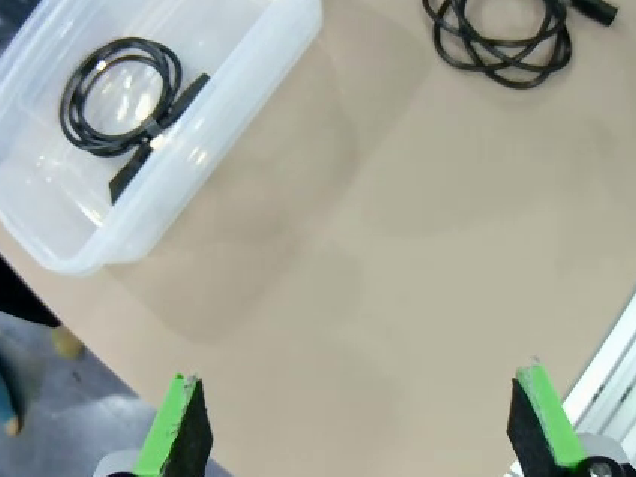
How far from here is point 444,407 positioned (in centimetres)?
41.9

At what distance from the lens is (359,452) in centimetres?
42.8

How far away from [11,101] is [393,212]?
36.9cm

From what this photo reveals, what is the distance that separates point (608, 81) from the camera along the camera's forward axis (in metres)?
0.424

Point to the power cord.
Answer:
(504,0)

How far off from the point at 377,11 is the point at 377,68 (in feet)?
0.199

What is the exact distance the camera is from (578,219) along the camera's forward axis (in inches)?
16.38

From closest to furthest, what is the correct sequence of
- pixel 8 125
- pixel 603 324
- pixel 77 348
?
1. pixel 603 324
2. pixel 8 125
3. pixel 77 348

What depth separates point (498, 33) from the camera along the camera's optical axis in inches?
17.73

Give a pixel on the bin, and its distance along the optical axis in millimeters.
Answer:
(275, 24), 377 millimeters

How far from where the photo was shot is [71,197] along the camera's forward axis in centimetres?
50.4

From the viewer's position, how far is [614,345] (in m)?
0.529

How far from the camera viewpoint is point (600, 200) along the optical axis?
41.4 cm

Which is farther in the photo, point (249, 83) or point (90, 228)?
point (90, 228)

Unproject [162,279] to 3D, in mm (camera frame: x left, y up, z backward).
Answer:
(143, -37, -484)

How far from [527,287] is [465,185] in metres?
0.099

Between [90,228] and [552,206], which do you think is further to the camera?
[90,228]

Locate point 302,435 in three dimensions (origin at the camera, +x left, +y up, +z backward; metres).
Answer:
(0.015, -0.167, -0.440)

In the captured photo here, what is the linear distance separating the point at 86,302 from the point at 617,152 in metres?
0.510
